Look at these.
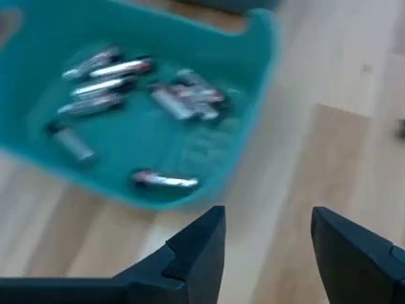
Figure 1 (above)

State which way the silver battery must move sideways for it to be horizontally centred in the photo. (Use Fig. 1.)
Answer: right
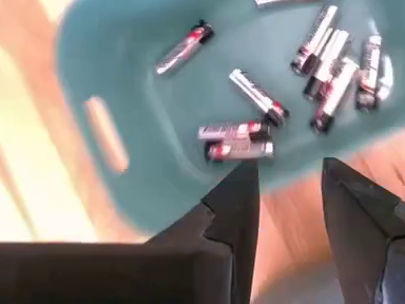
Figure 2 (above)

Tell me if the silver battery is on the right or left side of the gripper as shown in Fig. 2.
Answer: right
